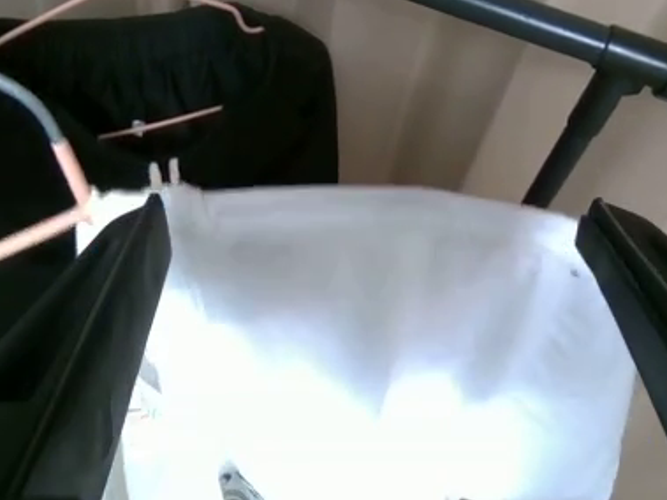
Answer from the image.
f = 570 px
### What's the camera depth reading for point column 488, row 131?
26.3 in

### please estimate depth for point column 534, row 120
24.6 in

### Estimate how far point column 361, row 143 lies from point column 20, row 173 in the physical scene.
16.1 in

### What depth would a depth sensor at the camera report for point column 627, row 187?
25.5 in

